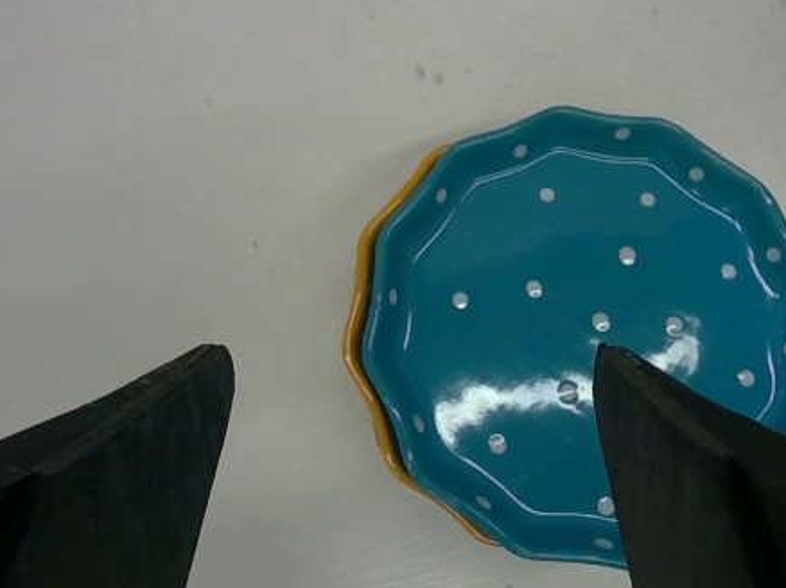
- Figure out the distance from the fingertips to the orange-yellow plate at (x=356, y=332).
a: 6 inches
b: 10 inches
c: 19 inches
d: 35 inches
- a
